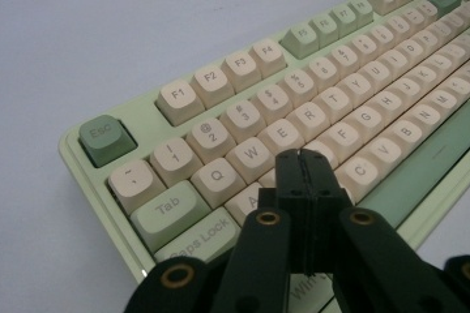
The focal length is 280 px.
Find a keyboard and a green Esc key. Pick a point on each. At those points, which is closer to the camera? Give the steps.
Keyboard: pixel (385, 86), depth ≈ 17.1 cm
Green Esc key: pixel (106, 140), depth ≈ 12.1 cm
Depths: 12.1 < 17.1
Closer: green Esc key
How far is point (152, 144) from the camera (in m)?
0.13
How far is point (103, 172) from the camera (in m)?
0.12
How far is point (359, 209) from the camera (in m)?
0.07
